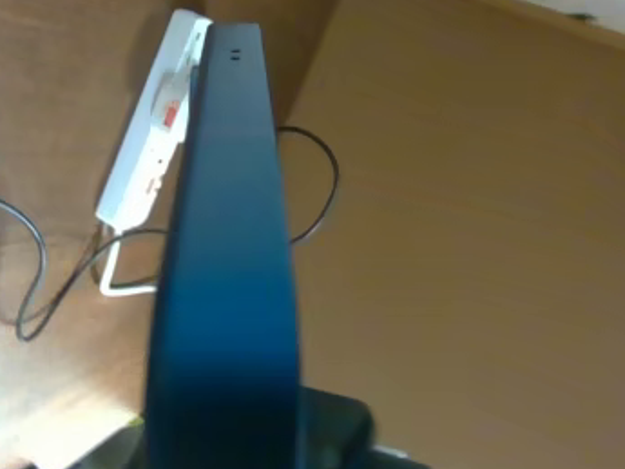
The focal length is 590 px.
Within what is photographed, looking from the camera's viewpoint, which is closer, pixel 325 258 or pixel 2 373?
pixel 2 373

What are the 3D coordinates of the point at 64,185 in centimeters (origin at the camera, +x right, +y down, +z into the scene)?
(-20.5, -4.0, 46.3)

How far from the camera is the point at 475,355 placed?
0.82m

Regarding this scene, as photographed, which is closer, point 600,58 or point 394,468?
point 394,468

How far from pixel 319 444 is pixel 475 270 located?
0.65 metres

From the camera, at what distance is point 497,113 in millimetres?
807

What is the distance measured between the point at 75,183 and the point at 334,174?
41.3cm

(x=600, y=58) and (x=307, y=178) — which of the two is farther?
(x=307, y=178)

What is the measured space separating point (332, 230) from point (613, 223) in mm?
356

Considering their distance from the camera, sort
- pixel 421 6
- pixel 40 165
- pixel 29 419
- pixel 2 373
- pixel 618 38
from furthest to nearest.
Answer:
pixel 421 6 → pixel 618 38 → pixel 29 419 → pixel 2 373 → pixel 40 165

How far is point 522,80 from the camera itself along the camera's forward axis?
0.80 metres

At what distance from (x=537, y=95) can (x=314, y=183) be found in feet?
1.05

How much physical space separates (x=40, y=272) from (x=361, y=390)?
1.712 feet

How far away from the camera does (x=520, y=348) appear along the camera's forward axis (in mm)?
807

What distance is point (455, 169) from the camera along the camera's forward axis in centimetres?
82.1

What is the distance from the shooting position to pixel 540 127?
2.607ft

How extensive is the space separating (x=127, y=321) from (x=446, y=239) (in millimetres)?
436

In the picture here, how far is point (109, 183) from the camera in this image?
0.52 m

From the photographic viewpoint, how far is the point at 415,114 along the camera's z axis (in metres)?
0.83

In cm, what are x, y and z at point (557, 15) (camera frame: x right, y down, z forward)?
(31.4, -28.5, 79.3)

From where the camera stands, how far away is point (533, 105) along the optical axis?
0.80 m

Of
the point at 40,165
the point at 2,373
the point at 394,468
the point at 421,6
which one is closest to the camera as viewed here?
the point at 394,468

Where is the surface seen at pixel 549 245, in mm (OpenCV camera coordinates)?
(299, 13, 793)
